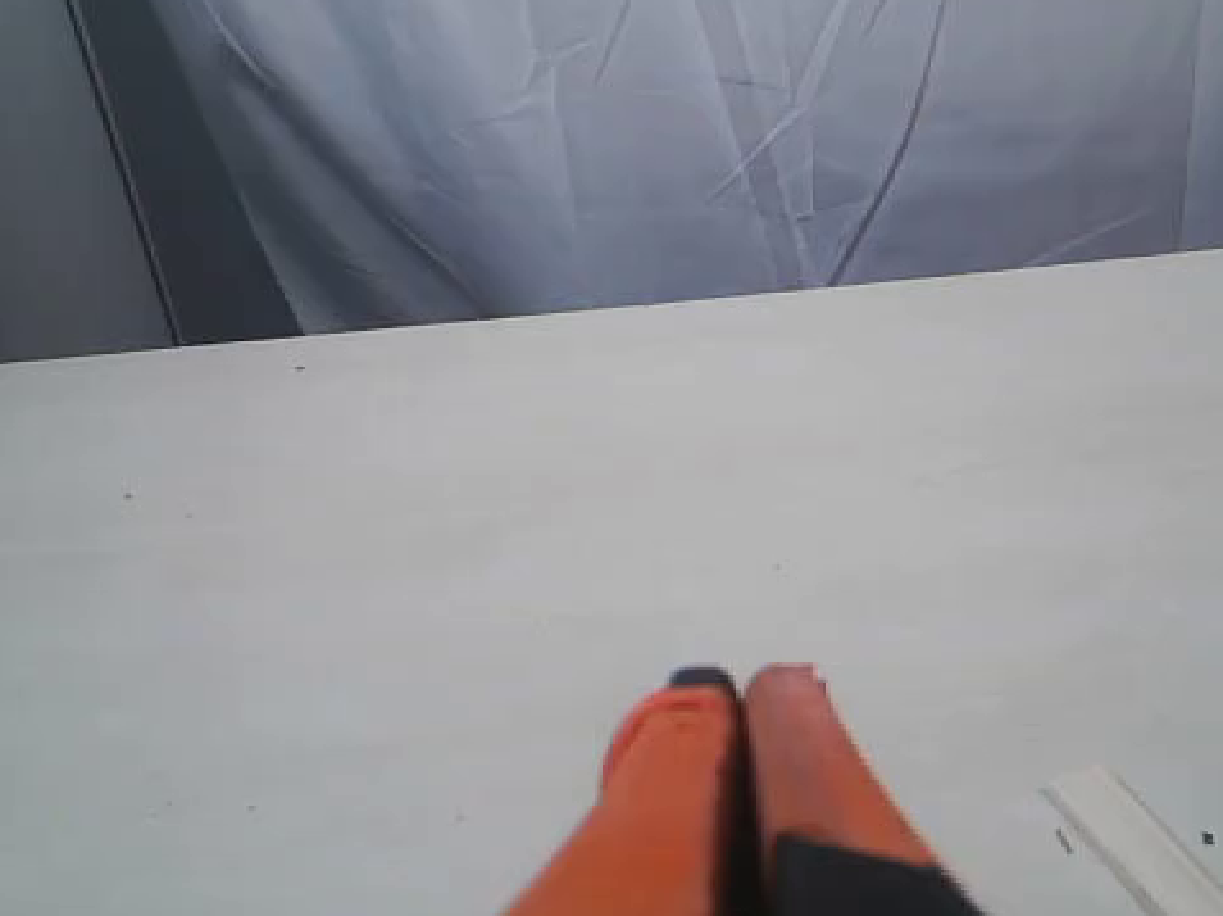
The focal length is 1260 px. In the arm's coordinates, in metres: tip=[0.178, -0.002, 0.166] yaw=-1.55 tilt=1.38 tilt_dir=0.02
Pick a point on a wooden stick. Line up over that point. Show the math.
Wooden stick: pixel (1201, 914)
Going straight down, the gripper lands: below the picture
Offset right in the picture ≈ 0.113 m
Offset up in the picture ≈ 0.129 m
Picture right, in the arm's axes = (cos(yaw), sin(yaw)) = (cos(-1.55), sin(-1.55)) = (0.021, -1.000)
Picture up, in the arm's axes = (-sin(yaw), cos(yaw)) = (1.000, 0.021)
Move = offset right × picture right + offset up × picture up = 0.113 × (0.021, -1.000) + 0.129 × (1.000, 0.021) = (0.131, -0.110) m
Goal = tip + move = (0.178, -0.002) + (0.131, -0.110) = (0.309, -0.112) m
Length of the move = √(0.131² + (-0.110)²) = 0.171 m
Lined up before the move (within 0.02 m)? 0.171 ≥ 0.02, so no
